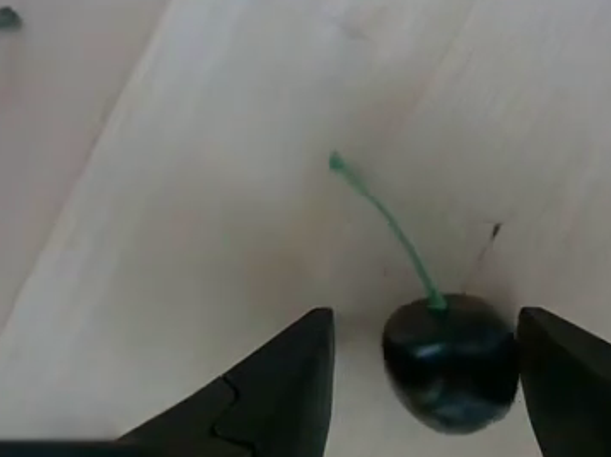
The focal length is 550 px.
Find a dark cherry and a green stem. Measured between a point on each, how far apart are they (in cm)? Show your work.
Dark cherry: pixel (449, 347), depth ≈ 9.8 cm
Green stem: pixel (340, 167), depth ≈ 10.5 cm
Difference in the image plane ≈ 3.8 cm
Depth difference = 10.5 - 9.8 = 0.7 cm
Distance = sqrt(difference in the image plane^2 + depth difference^2) = sqrt(3.8^2 + 0.7^2) = 3.9 cm
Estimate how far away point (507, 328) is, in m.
0.10
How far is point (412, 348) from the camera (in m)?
0.10
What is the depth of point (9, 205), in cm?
10.5
